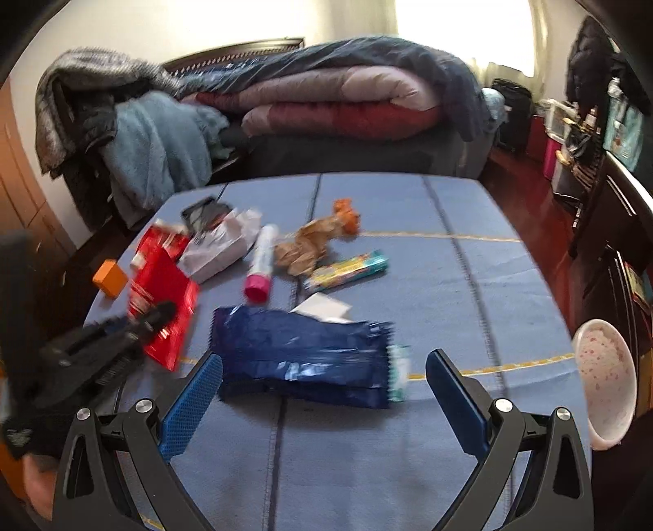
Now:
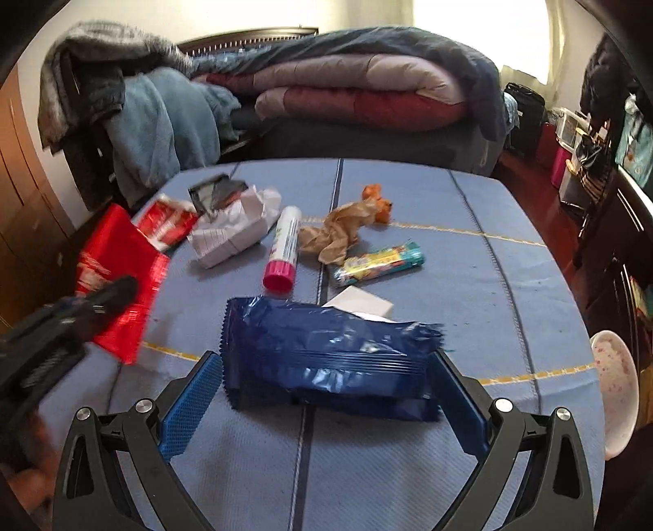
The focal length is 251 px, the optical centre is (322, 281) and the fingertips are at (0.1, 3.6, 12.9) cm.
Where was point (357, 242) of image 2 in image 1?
[326, 253]
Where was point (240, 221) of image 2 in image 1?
[225, 241]
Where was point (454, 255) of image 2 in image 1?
[419, 258]
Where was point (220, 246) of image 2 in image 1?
[208, 264]
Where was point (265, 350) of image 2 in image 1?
[243, 350]
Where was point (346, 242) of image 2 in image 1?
[314, 254]
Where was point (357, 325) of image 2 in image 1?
[316, 326]
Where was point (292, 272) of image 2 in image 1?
[267, 284]
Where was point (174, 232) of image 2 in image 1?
[169, 253]
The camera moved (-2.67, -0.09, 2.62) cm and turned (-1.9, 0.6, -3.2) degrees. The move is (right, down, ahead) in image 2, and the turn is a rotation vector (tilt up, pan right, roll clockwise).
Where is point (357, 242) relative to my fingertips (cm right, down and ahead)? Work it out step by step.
Match in image 1: (326, 253)
Lens distortion: small
Without the rotation = (326, 253) rotated by (1.9, -0.6, 3.2) degrees = (325, 245)
Parallax in x = 325 - 357 = -32 px
Pixels from centre = 325 - 322 = 3 px
Depth = (focal length · move right - pixels from centre · move ahead) / parallax = (251 · (-2.67) - 3 · 2.62) / (-32) = (-670.17 - 7.86) / (-32) = -678.03 / (-32) = 21.2 cm
Right of the camera = (x - centre x) · depth / focal length = (357 - 322) · 21.2 / 251 = 3.0 cm
Down from the camera = (y - centre y) · depth / focal length = (242 - 281) · 21.2 / 251 = -3.3 cm
Offset = (right, down, depth) - fingertips = (3.0, -3.3, 21.2) - (0.1, 3.6, 12.9) = (2.9, -6.9, 8.3) cm
Is that point where the fingertips would close? no
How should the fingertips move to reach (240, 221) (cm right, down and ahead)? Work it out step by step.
Match in image 1: (225, 241)
Lens distortion: too large to triangulate
Depth ≈ 20.4 cm
Right of the camera ≈ -7.0 cm
Down from the camera ≈ -5.2 cm
Offset = (right, down, depth) - fingertips = (-7.0, -5.2, 20.4) - (0.1, 3.6, 12.9) = (-7.1, -8.8, 7.5) cm
Is that point where the fingertips would close? no
